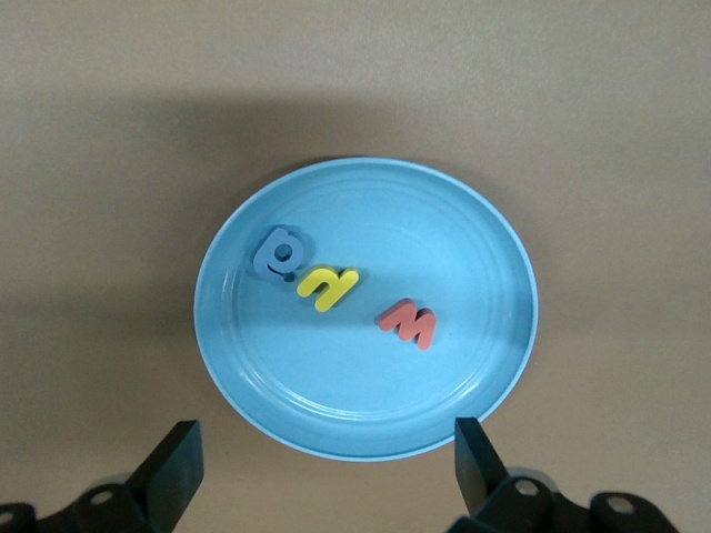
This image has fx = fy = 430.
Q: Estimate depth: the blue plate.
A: 283 mm
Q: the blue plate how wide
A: 193 mm
